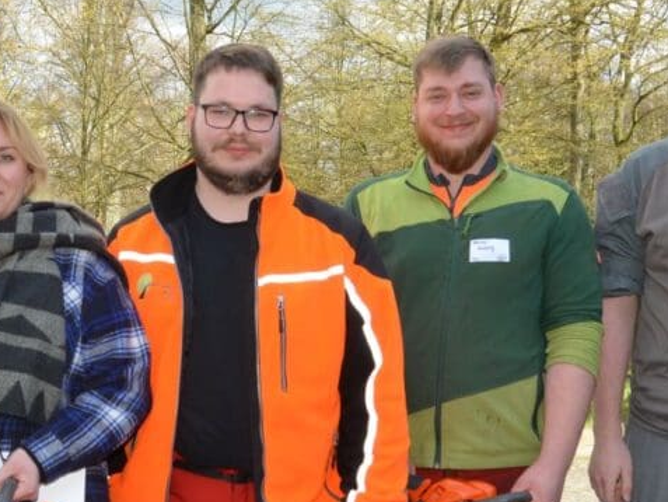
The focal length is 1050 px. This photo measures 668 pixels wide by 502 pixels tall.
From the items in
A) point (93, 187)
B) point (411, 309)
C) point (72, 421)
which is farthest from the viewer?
point (93, 187)

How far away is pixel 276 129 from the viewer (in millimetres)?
2972

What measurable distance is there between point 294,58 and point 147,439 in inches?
441

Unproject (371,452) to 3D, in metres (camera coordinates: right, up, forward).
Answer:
(0.10, -0.54, 2.84)

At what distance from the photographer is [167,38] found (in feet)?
47.6

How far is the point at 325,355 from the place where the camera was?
9.41ft

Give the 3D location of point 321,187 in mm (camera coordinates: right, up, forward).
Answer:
(-168, 813, 13438)

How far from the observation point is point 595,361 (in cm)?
323

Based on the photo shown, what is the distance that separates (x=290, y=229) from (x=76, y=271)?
60 cm

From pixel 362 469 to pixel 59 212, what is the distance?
108cm

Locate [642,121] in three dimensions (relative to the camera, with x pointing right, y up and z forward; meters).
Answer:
(4.32, 1.84, 15.44)

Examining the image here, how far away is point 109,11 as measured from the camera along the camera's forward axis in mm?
13948

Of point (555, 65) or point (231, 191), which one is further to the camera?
point (555, 65)

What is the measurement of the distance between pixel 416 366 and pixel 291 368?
1.88 feet

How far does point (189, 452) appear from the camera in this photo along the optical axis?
2.89m

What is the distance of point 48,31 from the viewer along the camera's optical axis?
1343cm

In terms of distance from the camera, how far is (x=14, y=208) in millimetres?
2869

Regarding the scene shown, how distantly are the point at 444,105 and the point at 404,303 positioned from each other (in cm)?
62

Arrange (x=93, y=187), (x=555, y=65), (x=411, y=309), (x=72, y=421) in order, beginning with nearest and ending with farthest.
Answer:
(x=72, y=421) → (x=411, y=309) → (x=555, y=65) → (x=93, y=187)

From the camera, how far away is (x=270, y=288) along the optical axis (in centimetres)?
285

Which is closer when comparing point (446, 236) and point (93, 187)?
point (446, 236)

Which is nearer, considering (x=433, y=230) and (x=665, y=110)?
(x=433, y=230)

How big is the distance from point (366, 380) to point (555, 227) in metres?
0.83
